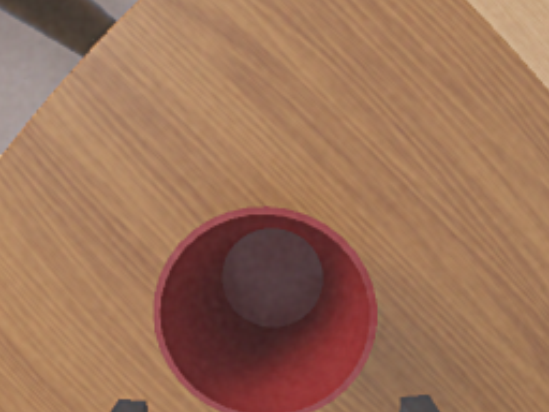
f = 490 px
<question>So how far away from us is the cup at (x=264, y=314) in this picture?
1. 19.8cm
2. 28.1cm</question>
<answer>2</answer>
<question>What's the depth of the surface at (x=236, y=20) in this frame?
1. 42.0cm
2. 27.7cm
3. 63.6cm</question>
<answer>2</answer>
<question>How far from the surface at (x=236, y=20) is the cup at (x=264, y=314)?
1. 8.5cm
2. 17.3cm</question>
<answer>2</answer>
<question>Kindly provide the distance between the surface at (x=492, y=361) and the surface at (x=241, y=61).
1. 52.1cm
2. 24.1cm</question>
<answer>2</answer>
<question>What's the camera's distance to the surface at (x=492, y=361)?
1. 28.2cm
2. 15.1cm</question>
<answer>1</answer>
